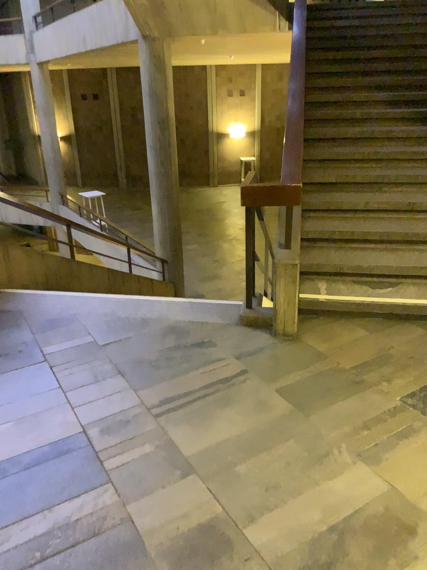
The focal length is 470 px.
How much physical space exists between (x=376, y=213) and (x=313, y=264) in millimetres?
778

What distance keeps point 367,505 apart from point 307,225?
7.80 ft

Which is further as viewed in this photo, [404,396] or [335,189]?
[335,189]

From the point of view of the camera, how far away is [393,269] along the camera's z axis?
327 cm

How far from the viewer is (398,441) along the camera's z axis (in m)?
2.00

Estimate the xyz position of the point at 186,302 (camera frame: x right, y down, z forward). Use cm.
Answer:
(-18, 17, 334)

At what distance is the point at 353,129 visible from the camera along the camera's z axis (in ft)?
14.8

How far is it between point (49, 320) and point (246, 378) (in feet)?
4.73

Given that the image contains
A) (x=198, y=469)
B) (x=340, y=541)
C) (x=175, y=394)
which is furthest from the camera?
(x=175, y=394)

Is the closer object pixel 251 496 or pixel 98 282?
pixel 251 496

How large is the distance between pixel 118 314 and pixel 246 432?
1443 millimetres

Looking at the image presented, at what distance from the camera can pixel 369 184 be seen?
3.98 metres

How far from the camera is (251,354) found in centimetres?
269

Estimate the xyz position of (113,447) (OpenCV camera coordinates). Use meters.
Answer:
(-0.42, 0.72, 2.01)

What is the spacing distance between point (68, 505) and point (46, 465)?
0.81 ft

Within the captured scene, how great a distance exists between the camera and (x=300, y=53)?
3863mm

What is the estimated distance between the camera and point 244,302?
3.10 m

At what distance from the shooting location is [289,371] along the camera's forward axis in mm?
2508

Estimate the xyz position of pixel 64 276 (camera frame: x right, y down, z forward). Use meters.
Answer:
(-1.31, -0.02, 4.16)

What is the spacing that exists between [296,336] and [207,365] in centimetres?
61

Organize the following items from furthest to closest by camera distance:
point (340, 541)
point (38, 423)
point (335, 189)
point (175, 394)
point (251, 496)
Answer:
point (335, 189) > point (175, 394) > point (38, 423) > point (251, 496) > point (340, 541)

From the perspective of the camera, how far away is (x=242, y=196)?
266 centimetres

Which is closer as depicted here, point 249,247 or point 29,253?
point 249,247
